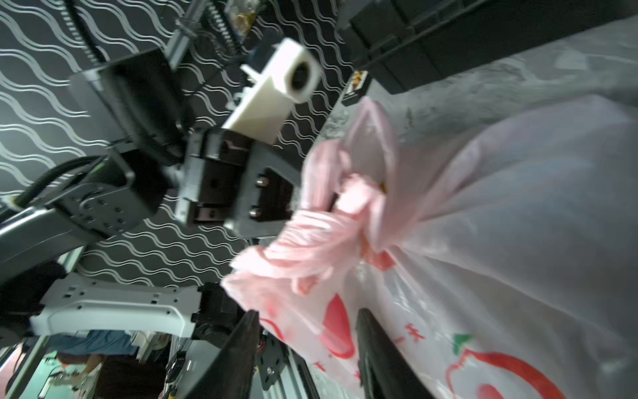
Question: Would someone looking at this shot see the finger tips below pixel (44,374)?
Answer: No.

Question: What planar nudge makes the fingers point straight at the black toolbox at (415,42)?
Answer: Right by 14.7 cm, up by 12.8 cm.

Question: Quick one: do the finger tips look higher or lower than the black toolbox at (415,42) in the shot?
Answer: Lower.

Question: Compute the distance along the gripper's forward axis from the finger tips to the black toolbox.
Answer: 31.1 cm.

